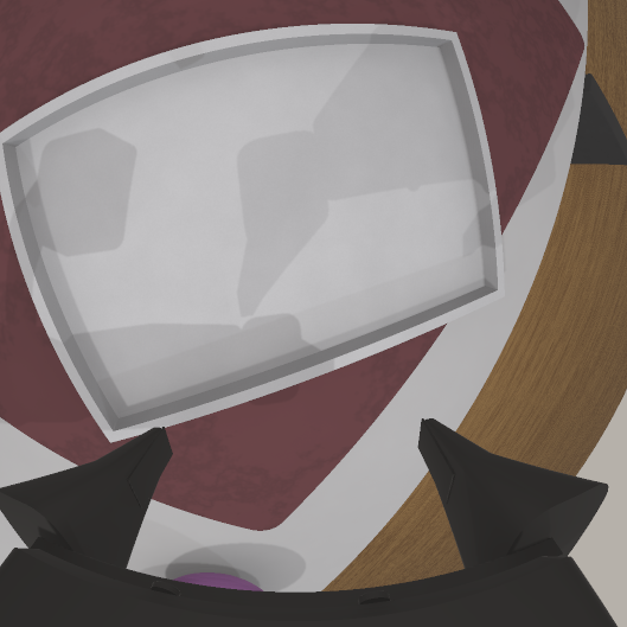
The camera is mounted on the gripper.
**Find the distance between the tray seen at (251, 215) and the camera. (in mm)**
130 millimeters

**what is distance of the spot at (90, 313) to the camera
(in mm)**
121 millimeters

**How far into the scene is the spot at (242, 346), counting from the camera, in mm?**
147 millimeters

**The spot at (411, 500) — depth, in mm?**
1535 millimeters

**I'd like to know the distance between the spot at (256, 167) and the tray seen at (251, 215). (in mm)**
21 millimeters

